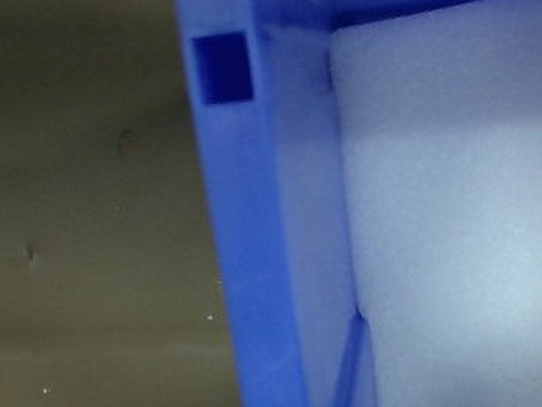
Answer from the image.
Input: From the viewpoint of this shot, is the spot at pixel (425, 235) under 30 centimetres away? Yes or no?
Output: Yes
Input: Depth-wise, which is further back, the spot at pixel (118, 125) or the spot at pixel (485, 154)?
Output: The spot at pixel (118, 125)
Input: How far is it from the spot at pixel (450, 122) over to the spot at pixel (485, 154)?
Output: Around 1.5 centimetres
